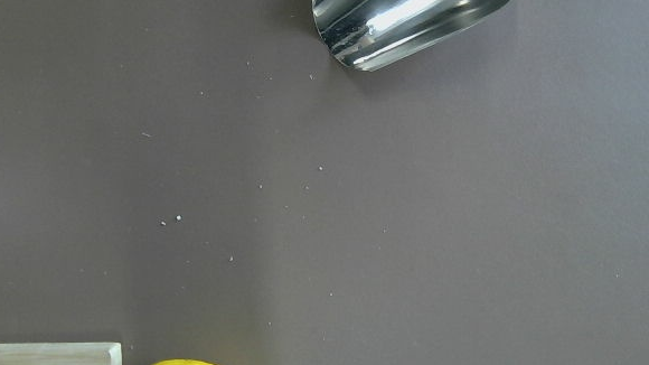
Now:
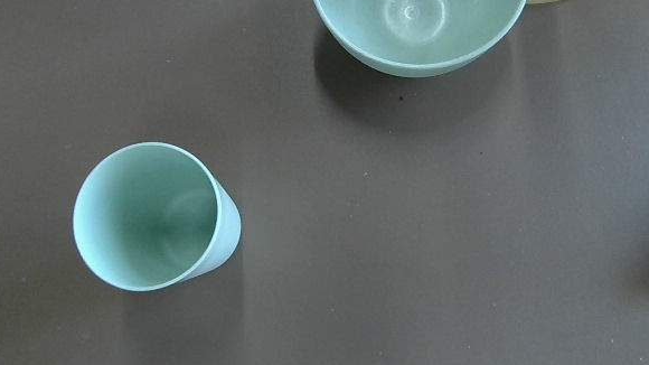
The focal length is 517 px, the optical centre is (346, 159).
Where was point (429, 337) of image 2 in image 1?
[85, 55]
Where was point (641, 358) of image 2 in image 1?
[271, 77]
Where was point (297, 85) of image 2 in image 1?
out of view
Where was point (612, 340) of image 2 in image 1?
[247, 61]
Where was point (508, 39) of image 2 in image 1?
out of view
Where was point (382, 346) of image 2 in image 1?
[42, 62]
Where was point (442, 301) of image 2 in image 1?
[99, 24]
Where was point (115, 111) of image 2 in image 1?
out of view
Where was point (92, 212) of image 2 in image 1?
out of view
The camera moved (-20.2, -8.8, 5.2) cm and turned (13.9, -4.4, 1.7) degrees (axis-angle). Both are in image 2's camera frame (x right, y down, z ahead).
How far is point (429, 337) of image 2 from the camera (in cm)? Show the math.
Match in image 1: (85, 55)
Lens distortion: small
Without the rotation = (85, 55) rotated by (-13.9, 4.4, -1.7) degrees = (136, 190)
Shift in x = 136 - 429 = -293 px
Pixels from centre = 136 - 346 = -210 px
Depth = (focal length * move right - pixels from centre * move ahead) / shift = (517 * (-20.2) - (-210) * 5.2) / (-293) = (-10443.4 - (-1092)) / (-293) = -9351.4 / (-293) = 31.9 cm
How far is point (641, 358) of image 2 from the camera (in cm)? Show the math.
Match in image 1: (271, 77)
Lens distortion: small
Without the rotation = (271, 77) rotated by (-13.9, 4.4, -1.7) degrees = (311, 205)
Shift in x = 311 - 641 = -330 px
Pixels from centre = 311 - 346 = -35 px
Depth = (focal length * move right - pixels from centre * move ahead) / shift = (517 * (-20.2) - (-35) * 5.2) / (-330) = (-10443.4 - (-182)) / (-330) = -10261.4 / (-330) = 31.1 cm
